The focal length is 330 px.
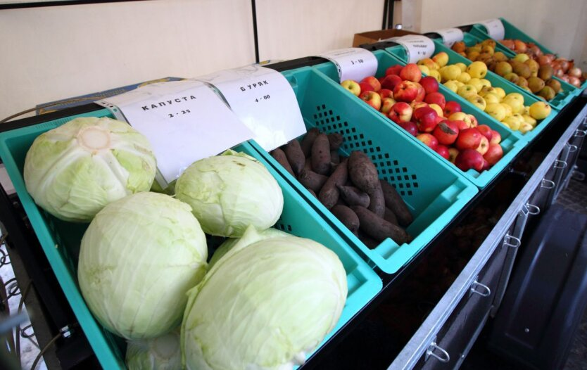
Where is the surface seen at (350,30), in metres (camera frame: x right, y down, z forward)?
(0.75, -2.02, 4.31)

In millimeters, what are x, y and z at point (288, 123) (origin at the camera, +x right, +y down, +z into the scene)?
(-21, -243, 1298)

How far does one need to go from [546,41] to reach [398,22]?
1.82m

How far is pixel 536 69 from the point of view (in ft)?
8.13

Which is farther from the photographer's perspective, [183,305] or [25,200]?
[25,200]

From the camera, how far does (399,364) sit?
0.69m

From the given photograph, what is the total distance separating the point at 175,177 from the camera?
36.3 inches

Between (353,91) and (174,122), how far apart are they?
3.03ft

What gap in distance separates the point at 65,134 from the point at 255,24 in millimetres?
2899

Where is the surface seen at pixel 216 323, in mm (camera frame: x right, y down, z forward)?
(-123, 222, 526)

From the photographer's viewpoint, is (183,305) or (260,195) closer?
(183,305)

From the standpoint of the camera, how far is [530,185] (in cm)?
129

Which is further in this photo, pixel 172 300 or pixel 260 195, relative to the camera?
pixel 260 195

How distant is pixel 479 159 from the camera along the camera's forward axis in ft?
4.63

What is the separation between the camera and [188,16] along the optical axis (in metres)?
2.89

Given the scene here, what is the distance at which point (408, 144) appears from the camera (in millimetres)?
1309

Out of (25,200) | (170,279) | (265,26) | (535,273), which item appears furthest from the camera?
(265,26)

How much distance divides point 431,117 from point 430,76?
421 millimetres

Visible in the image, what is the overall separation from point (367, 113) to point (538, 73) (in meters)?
1.99

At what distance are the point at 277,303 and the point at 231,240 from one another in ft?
1.01

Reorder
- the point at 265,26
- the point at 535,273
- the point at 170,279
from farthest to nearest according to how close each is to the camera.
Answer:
the point at 265,26 → the point at 535,273 → the point at 170,279

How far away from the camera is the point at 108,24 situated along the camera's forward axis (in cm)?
253

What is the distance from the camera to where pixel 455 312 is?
95cm
